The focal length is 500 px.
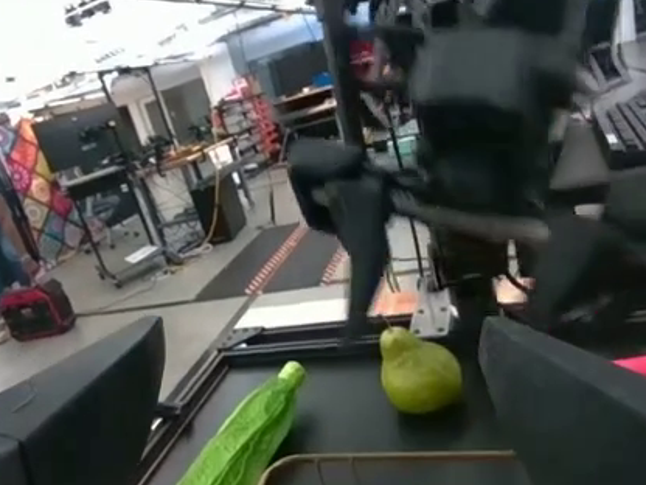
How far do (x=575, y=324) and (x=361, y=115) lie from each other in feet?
2.151

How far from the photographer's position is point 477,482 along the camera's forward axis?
438 mm

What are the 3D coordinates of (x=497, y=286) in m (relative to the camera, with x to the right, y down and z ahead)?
(0.213, 0.055, 0.639)

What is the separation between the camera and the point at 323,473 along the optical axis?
0.488 m

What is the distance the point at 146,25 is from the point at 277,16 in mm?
1309

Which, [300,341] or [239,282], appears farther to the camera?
[239,282]

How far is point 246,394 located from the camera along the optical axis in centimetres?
65.5

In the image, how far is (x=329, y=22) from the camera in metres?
1.054

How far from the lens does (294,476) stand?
49.4 cm

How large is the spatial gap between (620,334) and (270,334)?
0.451 meters

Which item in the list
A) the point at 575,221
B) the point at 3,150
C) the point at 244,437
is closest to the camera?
the point at 575,221

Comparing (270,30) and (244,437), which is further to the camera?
(270,30)

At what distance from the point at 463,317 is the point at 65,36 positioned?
512.8cm

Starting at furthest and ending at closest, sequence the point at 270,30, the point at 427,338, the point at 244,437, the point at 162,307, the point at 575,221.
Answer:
the point at 270,30 > the point at 162,307 > the point at 427,338 > the point at 244,437 > the point at 575,221

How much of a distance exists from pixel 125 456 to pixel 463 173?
20.7cm

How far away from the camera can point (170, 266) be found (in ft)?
13.333

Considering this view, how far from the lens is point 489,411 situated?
1.695ft

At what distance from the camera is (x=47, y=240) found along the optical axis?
165.63 inches

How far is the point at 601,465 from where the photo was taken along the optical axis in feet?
0.249

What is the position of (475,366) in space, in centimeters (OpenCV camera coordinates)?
(17.3, 14.2, 59.0)

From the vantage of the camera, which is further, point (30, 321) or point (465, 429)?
point (30, 321)

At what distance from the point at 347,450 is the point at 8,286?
12.636ft

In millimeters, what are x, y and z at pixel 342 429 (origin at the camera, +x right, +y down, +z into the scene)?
(20, 202, 544)
